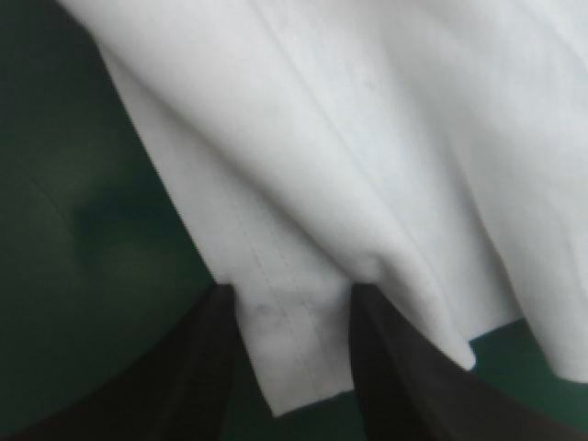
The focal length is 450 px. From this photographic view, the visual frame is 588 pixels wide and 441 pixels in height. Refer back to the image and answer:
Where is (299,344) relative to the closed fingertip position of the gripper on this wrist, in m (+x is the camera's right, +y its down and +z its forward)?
(0.001, 0.009, 0.007)

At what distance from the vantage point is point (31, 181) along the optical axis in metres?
0.11

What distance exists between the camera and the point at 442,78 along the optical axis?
0.349 ft

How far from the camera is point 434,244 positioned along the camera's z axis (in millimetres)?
122

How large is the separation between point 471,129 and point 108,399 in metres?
0.09

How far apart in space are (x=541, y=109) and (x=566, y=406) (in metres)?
0.10

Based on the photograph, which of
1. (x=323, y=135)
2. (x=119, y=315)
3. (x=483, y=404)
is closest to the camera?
(x=483, y=404)

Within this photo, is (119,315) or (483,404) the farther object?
(119,315)

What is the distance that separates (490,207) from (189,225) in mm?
77

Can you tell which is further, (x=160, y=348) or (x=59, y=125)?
(x=59, y=125)

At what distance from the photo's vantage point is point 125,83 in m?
0.10

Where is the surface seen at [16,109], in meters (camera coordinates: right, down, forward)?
(-0.063, -0.020, 0.105)

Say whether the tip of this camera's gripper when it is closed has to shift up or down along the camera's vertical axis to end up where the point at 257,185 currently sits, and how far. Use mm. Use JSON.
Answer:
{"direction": "up", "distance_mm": 35}

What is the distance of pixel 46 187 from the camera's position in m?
0.11

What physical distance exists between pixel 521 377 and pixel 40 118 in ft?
0.49

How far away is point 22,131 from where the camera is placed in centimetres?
10.7

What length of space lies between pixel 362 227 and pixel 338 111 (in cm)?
2.9

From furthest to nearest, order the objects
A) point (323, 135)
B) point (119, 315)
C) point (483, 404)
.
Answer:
point (119, 315) → point (323, 135) → point (483, 404)

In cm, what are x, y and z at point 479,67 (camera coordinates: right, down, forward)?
(4.3, -3.0, 10.4)

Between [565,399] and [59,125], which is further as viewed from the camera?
[565,399]

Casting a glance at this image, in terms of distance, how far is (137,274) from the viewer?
0.396ft

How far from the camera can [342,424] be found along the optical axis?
0.14 meters

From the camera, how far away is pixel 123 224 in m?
0.12

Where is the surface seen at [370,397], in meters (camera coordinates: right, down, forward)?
(0.017, 0.043, 0.097)

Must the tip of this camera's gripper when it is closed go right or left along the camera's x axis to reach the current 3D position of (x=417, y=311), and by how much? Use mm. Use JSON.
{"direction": "right", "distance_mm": 31}

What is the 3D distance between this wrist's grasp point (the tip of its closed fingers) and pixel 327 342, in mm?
15

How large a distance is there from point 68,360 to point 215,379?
5.5cm
